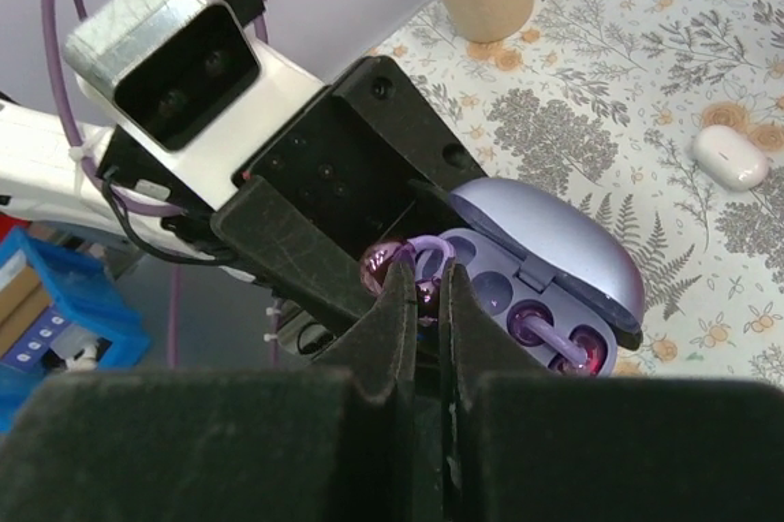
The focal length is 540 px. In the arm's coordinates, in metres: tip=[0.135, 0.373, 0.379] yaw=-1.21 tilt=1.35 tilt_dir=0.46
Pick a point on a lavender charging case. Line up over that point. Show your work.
Lavender charging case: pixel (533, 252)
Spot straight below the gripper: (606, 404)
Error right in the picture: about 0.029 m (as if seen from straight overhead; perspective puts the point's pixel left of the landing spot)
Error up in the picture: about 0.002 m
Picture right, in the arm's axes = (cos(yaw), sin(yaw)) = (cos(-1.21), sin(-1.21)) = (0.353, -0.936)
Picture up, in the arm's axes = (-sin(yaw), cos(yaw)) = (0.936, 0.353)
Move = error right * picture right + error up * picture up = 0.029 * (0.353, -0.936) + 0.002 * (0.936, 0.353) = (0.012, -0.026) m
Target = tip + move = (0.135, 0.373) + (0.012, -0.026) = (0.147, 0.347) m
Length of the move = sqrt(0.012^2 + (-0.026)^2) = 0.029 m
Lined up already (within 0.02 m)? 0.029 >= 0.02, so no
